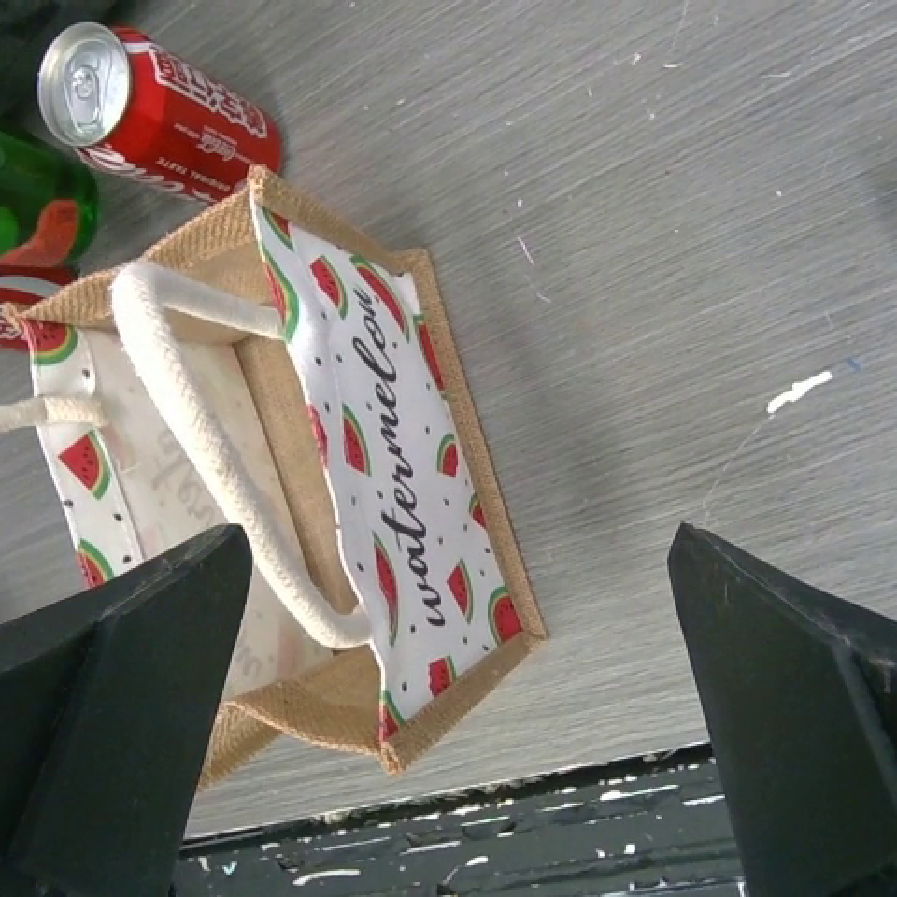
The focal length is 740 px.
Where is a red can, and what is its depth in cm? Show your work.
Pixel: (144, 116)
Edge pixels: (122, 174), (191, 65)
Apparent span = √((191 − 122)² + (174 − 65)²) = 129 px
True span ≈ 6.3 cm
Distance = focal length × true span ÷ apparent span = 740 × 6.3 ÷ 129 = 36.1 cm
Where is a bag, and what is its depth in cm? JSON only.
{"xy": [397, 569], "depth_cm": 30.5}
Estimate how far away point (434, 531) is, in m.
0.342
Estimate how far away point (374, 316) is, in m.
0.327
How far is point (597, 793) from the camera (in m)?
0.384
